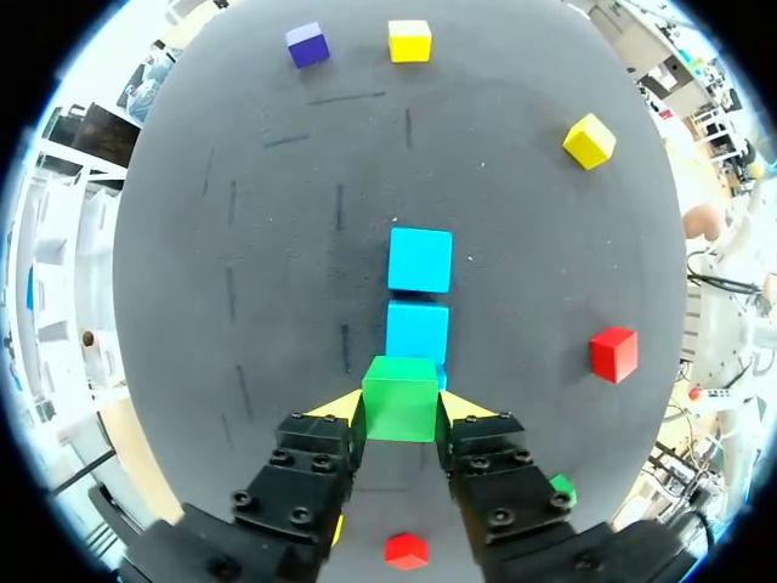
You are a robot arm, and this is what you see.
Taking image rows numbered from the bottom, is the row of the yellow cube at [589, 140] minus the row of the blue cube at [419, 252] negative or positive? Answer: positive
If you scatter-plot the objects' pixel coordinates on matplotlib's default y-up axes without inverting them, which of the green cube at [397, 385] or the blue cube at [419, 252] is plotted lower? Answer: the blue cube
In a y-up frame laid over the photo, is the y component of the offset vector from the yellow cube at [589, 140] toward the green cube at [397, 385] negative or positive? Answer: negative
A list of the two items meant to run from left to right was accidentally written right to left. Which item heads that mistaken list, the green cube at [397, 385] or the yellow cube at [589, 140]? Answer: the yellow cube
